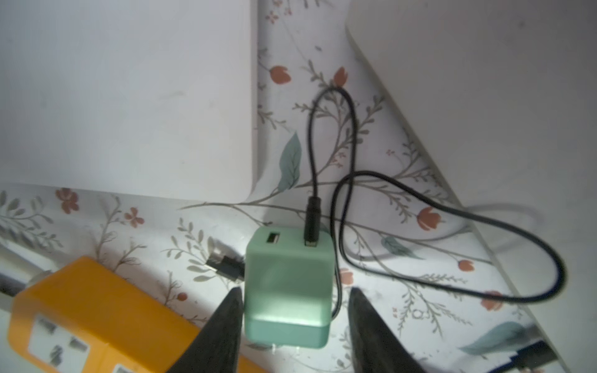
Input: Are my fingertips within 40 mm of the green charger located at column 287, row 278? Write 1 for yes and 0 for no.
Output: 1
